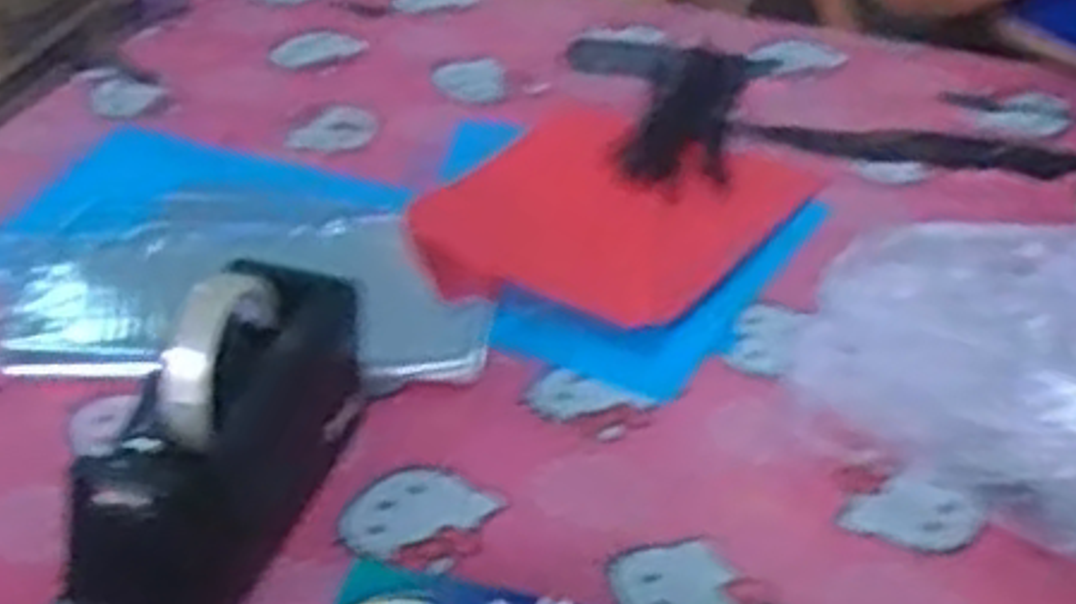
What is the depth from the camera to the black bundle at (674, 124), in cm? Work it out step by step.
Opposite edges: (700, 45), (670, 187)
Real size across the line of sight ≈ 10.8 cm
Apparent size = √((700 - 670)² + (187 - 45)²) = 145 px
Focal length ≈ 1470 px
Depth = focal length · real size / apparent size = 1470 · 10.8 / 145 = 109.5 cm
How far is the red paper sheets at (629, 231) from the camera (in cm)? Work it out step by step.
Opposite edges: (405, 220), (824, 177)
Real size across the line of sight ≈ 28.0 cm
Apparent size = √((824 - 405)² + (220 - 177)²) = 421 px
Depth = focal length · real size / apparent size = 1470 · 28.0 / 421 = 97.8 cm
